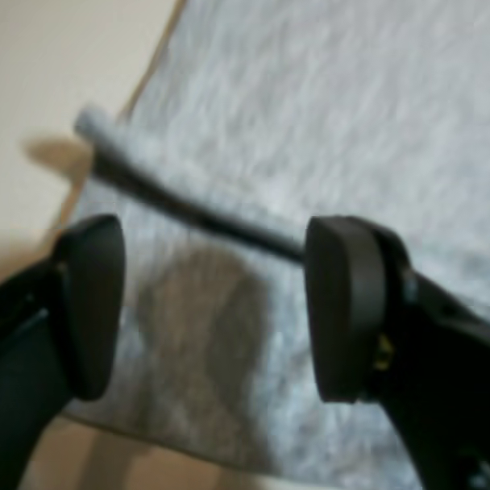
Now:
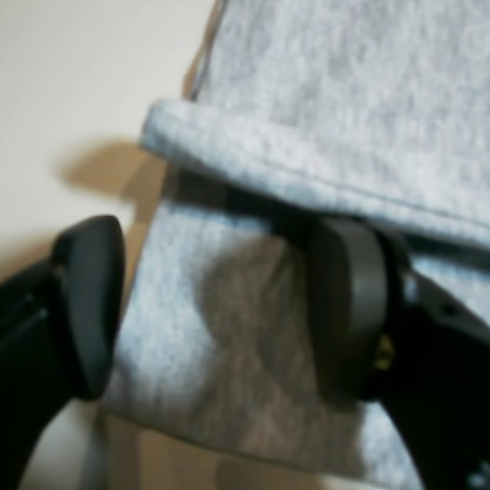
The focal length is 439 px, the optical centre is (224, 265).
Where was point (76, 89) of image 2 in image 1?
out of view
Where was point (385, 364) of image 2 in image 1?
on the gripper
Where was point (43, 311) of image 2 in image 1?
on the gripper
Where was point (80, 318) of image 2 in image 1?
on the gripper
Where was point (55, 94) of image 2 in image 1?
out of view
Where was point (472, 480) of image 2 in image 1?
on the gripper
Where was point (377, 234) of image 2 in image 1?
on the gripper
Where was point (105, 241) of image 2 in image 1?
on the gripper
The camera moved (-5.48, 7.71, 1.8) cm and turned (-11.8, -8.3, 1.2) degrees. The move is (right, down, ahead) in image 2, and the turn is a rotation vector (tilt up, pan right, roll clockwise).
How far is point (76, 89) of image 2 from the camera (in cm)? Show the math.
Match in image 1: out of view, so can't triangulate
Depth by eye ≈ 13.8 cm
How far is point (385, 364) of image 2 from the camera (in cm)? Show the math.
Match in image 1: it moves with the camera, so can't triangulate
Depth by eye ≈ 8.7 cm
